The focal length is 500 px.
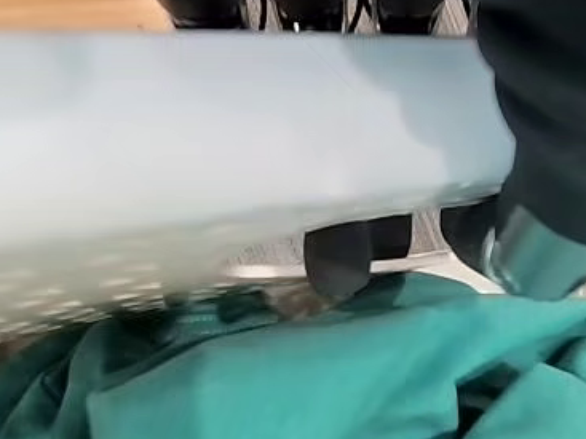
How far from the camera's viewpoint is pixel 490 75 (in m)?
0.08

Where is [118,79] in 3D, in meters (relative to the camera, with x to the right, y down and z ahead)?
(-0.021, -0.017, 0.064)

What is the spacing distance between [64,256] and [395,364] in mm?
74

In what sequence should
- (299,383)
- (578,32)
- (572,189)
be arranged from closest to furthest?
(578,32), (572,189), (299,383)

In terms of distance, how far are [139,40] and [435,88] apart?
0.137ft

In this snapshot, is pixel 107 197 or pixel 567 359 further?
pixel 567 359

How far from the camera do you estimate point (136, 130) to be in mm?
64

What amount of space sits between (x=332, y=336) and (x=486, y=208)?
1.89 inches

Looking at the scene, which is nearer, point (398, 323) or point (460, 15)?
point (460, 15)

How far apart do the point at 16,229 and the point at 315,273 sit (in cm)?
6.0

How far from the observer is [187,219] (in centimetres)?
7.1

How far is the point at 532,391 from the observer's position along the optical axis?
0.378 feet

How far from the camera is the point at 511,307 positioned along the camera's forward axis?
12.8 cm

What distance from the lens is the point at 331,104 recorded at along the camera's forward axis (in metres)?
0.07

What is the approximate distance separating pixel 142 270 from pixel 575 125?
7.6 cm

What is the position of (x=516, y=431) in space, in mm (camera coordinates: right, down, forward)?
(50, 48, 109)

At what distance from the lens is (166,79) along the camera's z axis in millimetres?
65

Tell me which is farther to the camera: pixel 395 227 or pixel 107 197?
pixel 395 227

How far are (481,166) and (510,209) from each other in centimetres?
1.2

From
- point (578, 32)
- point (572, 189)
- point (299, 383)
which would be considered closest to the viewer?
point (578, 32)

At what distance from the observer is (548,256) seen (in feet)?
0.28

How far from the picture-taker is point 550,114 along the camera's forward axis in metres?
0.06

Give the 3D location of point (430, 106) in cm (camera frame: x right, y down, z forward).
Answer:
(2.1, -1.7, 7.4)
